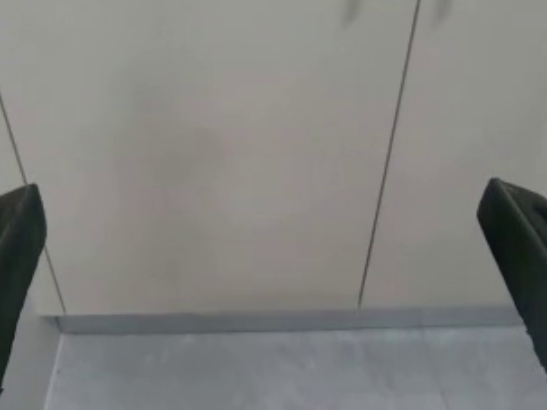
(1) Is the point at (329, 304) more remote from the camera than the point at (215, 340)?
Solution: No
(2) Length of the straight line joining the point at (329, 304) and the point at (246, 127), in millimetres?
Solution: My estimate is 286 millimeters.
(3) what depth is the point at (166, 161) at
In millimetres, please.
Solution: It's roughly 601 millimeters from the lens.
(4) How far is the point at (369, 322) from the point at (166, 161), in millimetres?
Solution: Just about 478 millimeters.
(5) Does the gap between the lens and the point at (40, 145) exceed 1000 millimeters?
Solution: No
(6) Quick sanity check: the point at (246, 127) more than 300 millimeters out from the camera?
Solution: Yes
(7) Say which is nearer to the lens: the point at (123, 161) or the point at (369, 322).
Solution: Looks like the point at (123, 161).
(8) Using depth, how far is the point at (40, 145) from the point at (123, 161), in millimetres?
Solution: I'd say 83 millimeters.
